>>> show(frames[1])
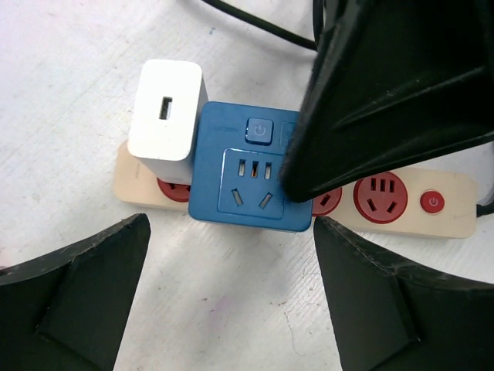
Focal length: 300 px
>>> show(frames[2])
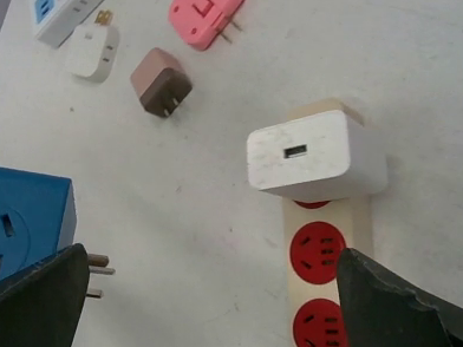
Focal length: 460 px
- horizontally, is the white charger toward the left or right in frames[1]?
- left
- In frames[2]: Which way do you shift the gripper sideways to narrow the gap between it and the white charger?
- right
